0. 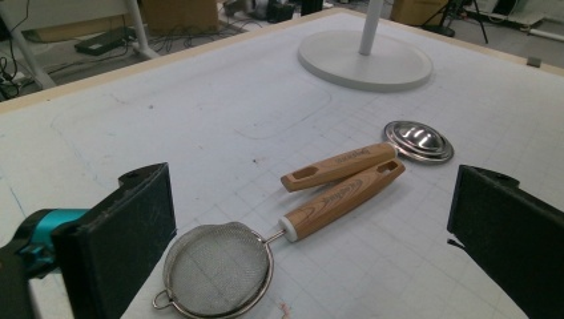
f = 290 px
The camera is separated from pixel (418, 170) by 27.7 cm.
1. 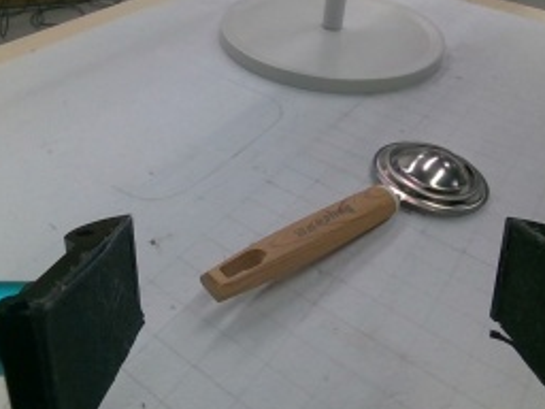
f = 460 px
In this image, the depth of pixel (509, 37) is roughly 47.7 cm.
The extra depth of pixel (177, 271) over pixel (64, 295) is 16.4 cm.
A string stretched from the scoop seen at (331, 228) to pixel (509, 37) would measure 37.4 cm.
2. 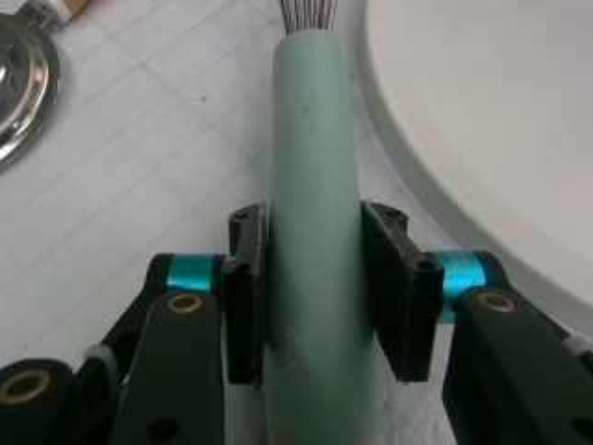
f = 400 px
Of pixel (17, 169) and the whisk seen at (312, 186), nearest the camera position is the whisk seen at (312, 186).
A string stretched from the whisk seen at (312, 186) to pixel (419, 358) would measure 4.1 cm.
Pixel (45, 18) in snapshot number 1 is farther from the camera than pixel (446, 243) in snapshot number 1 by 168.7 cm.
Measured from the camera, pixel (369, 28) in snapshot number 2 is 13.5 cm away.
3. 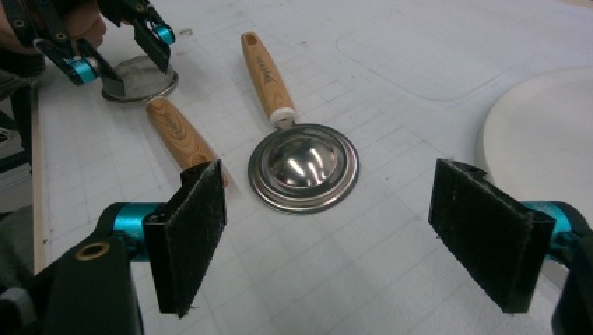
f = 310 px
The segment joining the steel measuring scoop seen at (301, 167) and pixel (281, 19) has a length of 24.4 cm.
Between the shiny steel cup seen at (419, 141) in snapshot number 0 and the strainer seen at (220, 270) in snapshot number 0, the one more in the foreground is the strainer.
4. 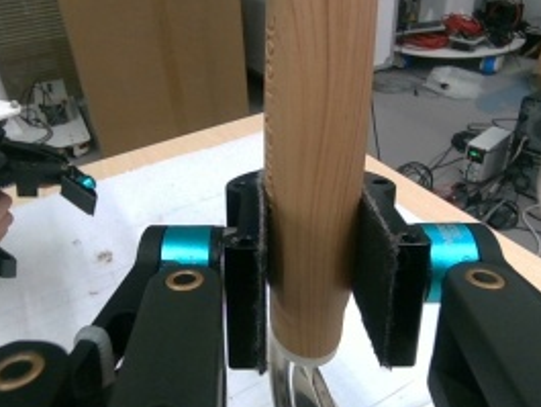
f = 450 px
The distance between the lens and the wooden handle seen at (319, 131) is 8.1 cm.
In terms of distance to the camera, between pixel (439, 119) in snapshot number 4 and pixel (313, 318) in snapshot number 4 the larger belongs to pixel (439, 119) in snapshot number 4.
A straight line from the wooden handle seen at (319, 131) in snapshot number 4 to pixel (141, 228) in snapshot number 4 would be 48.9 cm long.
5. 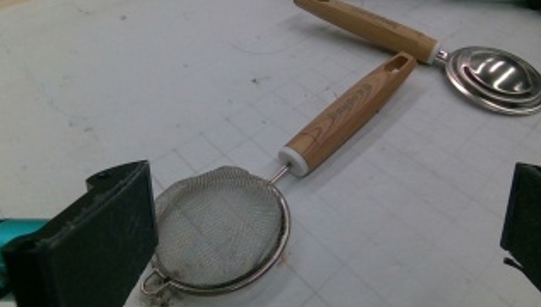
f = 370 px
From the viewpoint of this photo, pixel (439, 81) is 26.2 cm away.
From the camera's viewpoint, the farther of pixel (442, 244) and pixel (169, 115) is pixel (169, 115).
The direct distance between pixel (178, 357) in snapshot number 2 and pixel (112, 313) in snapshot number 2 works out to 6.3 cm.
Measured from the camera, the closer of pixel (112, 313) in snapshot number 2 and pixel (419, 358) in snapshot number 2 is pixel (419, 358) in snapshot number 2.
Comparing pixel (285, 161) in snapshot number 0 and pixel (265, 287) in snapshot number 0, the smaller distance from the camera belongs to pixel (265, 287) in snapshot number 0.
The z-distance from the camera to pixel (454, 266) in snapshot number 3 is 15.1 cm.
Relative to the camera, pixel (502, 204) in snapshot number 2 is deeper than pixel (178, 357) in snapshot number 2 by 5.6 cm.
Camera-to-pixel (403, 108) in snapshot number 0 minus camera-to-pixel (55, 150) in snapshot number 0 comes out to 8.6 cm.
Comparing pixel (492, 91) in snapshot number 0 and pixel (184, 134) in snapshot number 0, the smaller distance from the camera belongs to pixel (184, 134) in snapshot number 0.
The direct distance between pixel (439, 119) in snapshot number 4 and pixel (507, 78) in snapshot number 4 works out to 72.2 cm.
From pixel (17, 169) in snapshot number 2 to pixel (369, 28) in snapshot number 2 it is 12.4 cm.
